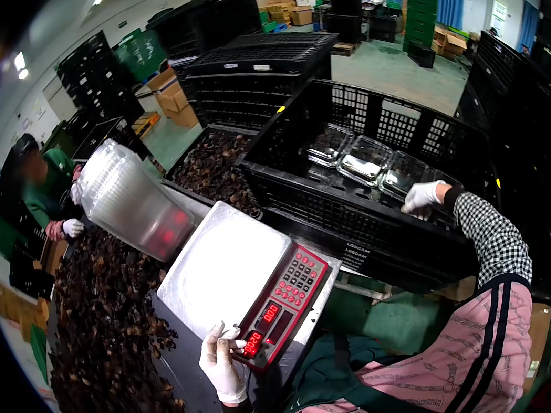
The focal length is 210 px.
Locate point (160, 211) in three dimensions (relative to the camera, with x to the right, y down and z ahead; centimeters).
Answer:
(-30.2, 1.4, 49.5)

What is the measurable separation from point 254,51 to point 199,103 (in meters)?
0.361

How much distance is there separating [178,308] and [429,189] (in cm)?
60.7

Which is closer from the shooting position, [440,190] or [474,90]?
[440,190]

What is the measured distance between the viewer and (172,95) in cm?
183.0

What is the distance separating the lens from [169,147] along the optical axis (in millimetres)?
2060

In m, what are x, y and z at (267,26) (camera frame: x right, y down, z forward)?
(-0.280, -3.688, 3.161)

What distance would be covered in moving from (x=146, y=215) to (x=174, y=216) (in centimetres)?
10.8

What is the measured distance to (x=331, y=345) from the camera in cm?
41.2

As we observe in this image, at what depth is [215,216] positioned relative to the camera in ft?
1.620

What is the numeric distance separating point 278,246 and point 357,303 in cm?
93.6

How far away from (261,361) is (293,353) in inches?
3.20

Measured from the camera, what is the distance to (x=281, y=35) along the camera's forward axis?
723 millimetres

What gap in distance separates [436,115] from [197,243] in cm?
70.4

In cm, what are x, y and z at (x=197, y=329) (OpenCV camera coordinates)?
(-16.8, 25.5, 36.5)

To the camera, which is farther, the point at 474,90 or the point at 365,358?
the point at 474,90

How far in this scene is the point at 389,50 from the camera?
2.538 m

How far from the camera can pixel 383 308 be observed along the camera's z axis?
1018 mm

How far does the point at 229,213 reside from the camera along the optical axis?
49.8 cm

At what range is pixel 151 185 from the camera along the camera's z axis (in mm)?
434
